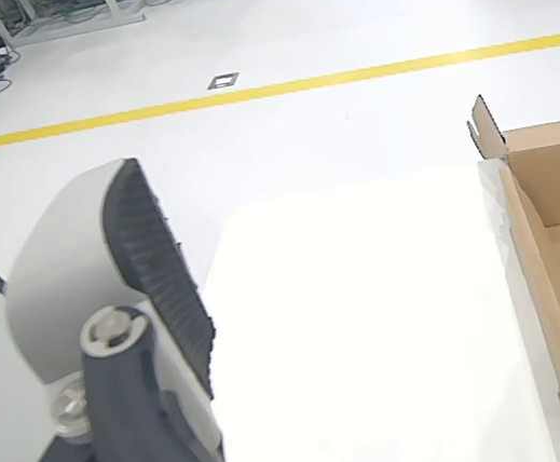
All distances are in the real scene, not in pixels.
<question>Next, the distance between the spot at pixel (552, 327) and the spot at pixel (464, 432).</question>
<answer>Approx. 89 mm.</answer>
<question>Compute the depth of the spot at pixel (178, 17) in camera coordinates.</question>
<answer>Approx. 3221 mm.</answer>
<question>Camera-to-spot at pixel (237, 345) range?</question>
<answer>Approx. 395 mm.</answer>
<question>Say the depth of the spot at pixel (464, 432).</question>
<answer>Approx. 294 mm.</answer>
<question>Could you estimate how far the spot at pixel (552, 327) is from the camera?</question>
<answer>Approx. 246 mm.</answer>
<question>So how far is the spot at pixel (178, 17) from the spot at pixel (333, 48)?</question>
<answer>Approx. 1315 mm.</answer>
